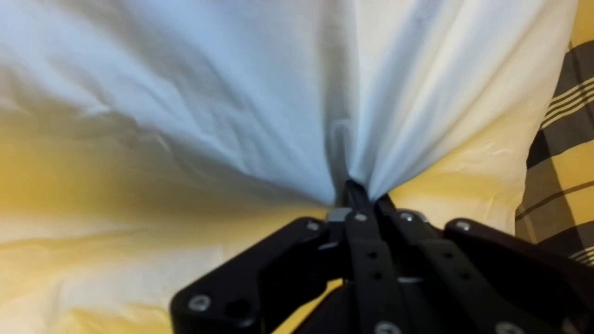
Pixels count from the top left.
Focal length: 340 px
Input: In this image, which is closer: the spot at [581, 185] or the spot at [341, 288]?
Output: the spot at [341, 288]
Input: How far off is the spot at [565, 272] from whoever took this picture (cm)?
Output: about 9.6cm
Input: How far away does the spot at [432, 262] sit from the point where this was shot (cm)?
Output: about 9.3cm
